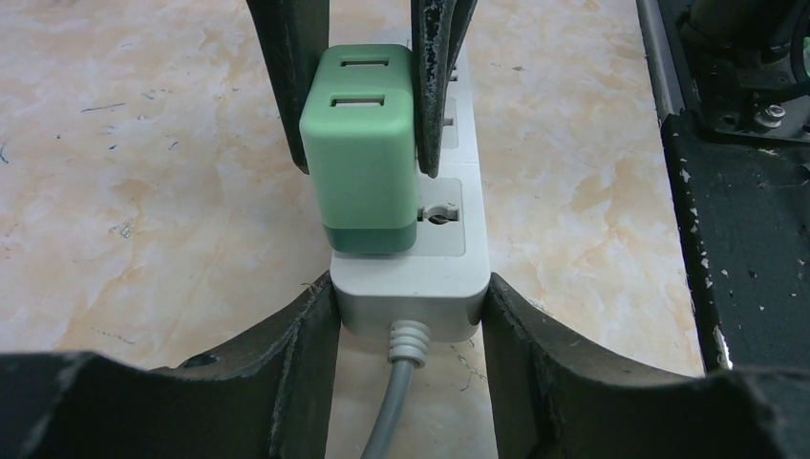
(1) To land on the green plug, should the white power strip move up or down on screen?
Solution: Up
(2) Can you tell me if the green plug is narrow enough for a gripper that opens to 1 centimeter?
Solution: No
